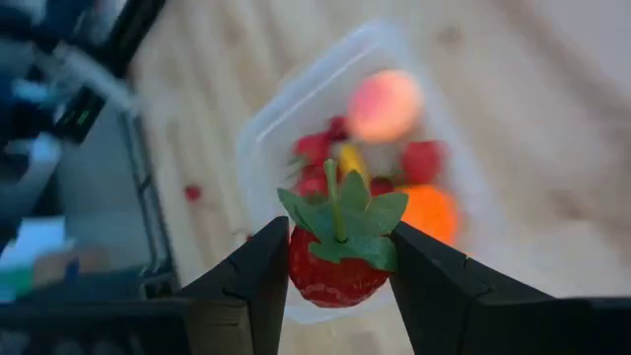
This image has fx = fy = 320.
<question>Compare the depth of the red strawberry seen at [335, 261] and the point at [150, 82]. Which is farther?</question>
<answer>The point at [150, 82].</answer>
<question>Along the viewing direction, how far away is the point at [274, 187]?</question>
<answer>296 mm.</answer>
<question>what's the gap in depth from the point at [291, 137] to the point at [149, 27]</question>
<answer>242 mm.</answer>
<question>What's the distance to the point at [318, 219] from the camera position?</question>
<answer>99 mm.</answer>
